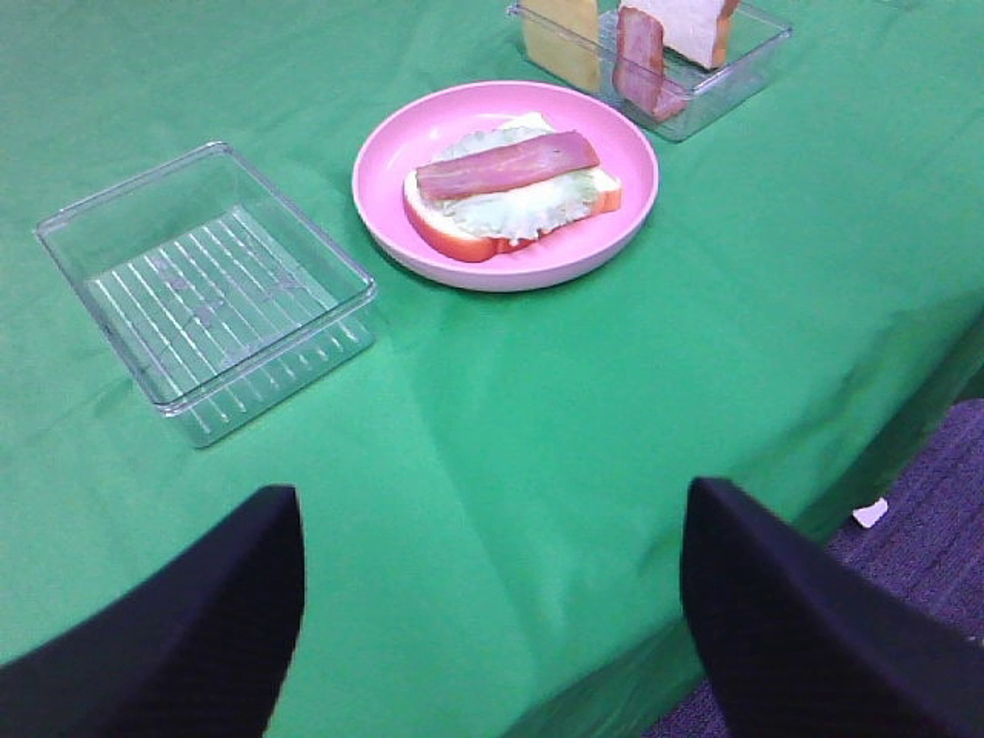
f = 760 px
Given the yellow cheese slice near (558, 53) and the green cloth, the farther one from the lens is the yellow cheese slice.
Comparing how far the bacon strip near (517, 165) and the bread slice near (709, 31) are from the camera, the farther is the bread slice.
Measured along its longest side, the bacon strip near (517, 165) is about five inches.
